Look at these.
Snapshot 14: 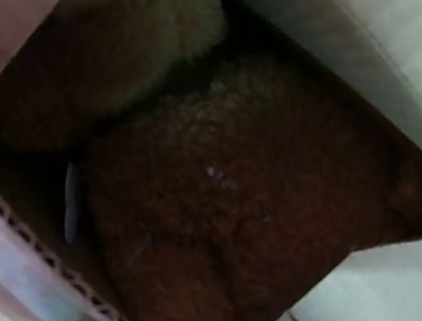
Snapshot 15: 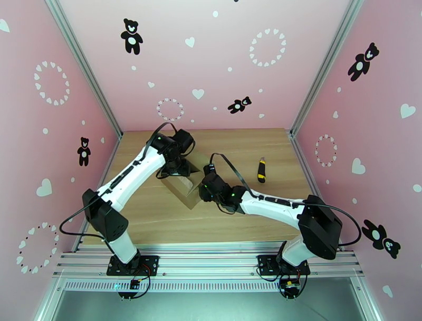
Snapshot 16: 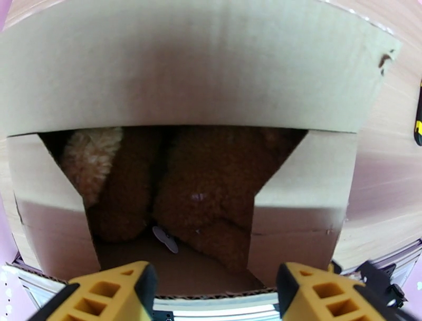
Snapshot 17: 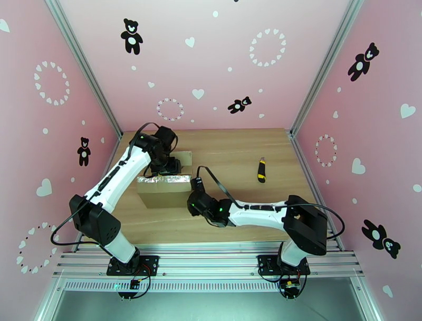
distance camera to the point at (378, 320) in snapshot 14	13 centimetres
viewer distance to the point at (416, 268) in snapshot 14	12 centimetres
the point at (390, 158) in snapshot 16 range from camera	31 centimetres
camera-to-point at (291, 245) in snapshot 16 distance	11 centimetres
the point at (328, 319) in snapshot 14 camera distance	12 centimetres
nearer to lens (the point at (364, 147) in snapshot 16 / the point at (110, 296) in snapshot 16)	The point at (110, 296) in snapshot 16
